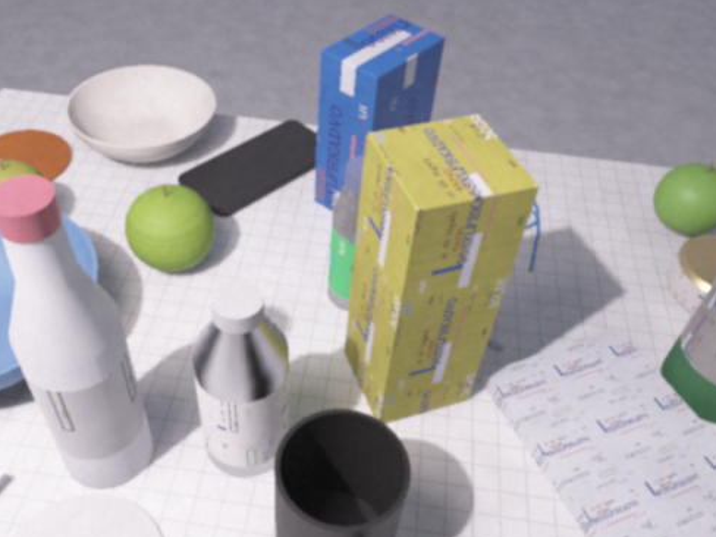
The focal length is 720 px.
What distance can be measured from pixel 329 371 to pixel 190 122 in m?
0.348

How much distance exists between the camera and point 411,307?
0.436 m

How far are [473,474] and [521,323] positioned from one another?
15.4 centimetres

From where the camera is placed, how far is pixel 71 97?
0.718 meters

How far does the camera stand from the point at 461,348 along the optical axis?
0.490 meters

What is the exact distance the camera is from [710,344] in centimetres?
51.8

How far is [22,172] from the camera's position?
608mm

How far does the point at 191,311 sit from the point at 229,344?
19.5 cm

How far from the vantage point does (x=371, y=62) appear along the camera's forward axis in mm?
579

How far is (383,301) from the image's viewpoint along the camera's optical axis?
1.498 feet

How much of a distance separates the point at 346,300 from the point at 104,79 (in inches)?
14.91

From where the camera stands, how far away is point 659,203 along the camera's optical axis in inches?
27.08

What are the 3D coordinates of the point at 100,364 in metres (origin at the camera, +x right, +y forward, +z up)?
(-0.143, 0.390, -0.053)

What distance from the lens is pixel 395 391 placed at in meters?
0.498

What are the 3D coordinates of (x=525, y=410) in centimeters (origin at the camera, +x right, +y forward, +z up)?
(12.3, 53.0, -10.4)

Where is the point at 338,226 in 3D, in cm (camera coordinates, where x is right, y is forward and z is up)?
(-1.5, 54.6, 3.1)

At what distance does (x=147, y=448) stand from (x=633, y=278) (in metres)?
0.444
